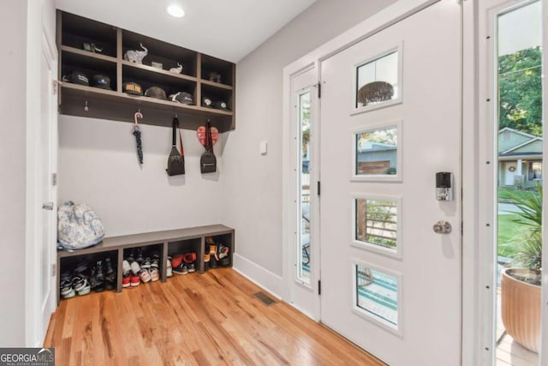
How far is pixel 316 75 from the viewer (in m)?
1.93

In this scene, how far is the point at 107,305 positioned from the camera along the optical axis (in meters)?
2.14

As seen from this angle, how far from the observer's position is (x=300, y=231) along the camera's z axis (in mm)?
2164

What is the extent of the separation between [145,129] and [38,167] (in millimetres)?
1603

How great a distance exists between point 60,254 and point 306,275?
6.89ft

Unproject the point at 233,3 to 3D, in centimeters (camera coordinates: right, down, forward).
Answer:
(-32, -140, 198)

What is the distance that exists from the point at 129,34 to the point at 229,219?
87.2 inches

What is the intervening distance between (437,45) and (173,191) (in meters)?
2.85

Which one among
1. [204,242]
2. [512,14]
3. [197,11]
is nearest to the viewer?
[512,14]

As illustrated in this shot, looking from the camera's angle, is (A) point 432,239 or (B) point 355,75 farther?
(B) point 355,75

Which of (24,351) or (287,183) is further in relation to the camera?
(287,183)

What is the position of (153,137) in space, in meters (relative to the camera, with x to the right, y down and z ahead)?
(-1.41, -0.53, 2.96)

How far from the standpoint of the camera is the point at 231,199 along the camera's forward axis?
3186 mm

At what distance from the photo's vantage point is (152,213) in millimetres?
2965

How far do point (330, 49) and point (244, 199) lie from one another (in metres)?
1.76

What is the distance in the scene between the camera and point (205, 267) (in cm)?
299

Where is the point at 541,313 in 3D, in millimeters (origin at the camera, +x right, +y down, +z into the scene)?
(986, 480, 932)

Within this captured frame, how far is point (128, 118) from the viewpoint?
2811 millimetres

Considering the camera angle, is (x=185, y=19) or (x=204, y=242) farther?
(x=204, y=242)

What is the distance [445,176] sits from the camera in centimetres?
120

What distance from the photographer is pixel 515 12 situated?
1056 millimetres

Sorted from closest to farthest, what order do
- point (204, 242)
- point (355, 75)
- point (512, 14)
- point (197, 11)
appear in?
1. point (512, 14)
2. point (355, 75)
3. point (197, 11)
4. point (204, 242)

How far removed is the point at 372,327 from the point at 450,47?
5.20 feet
